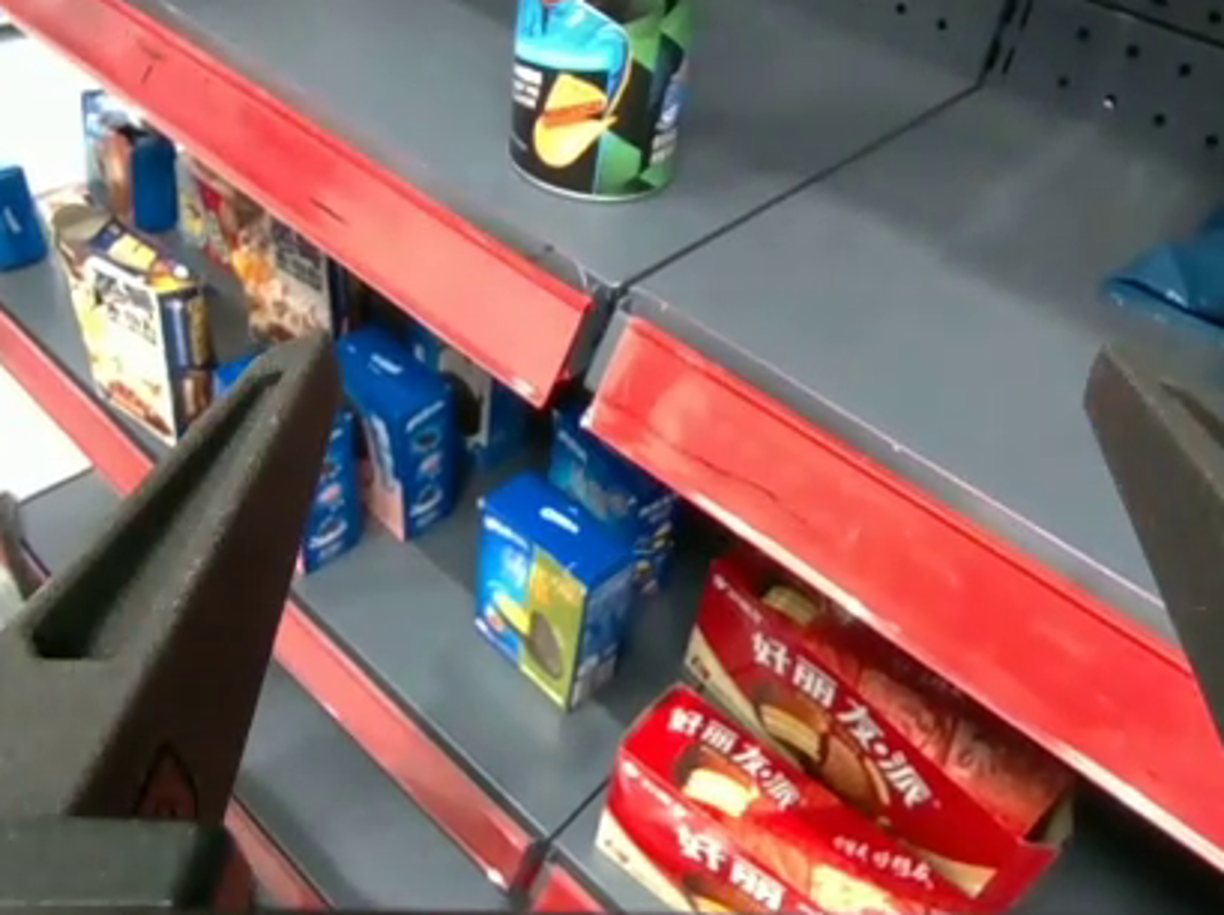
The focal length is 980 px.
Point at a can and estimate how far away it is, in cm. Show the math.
Location: (594, 25)
Edge pixels: (514, 17), (690, 34)
Size in pixels = √((690 − 514)² + (34 − 17)²) = 177 px
Physical size ≈ 6.1 cm
Depth = focal length × physical size / size in pixels = 980 × 6.1 / 177 = 33.8 cm
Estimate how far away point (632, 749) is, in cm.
53.4
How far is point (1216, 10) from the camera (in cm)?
43.6
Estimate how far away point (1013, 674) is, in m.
0.264
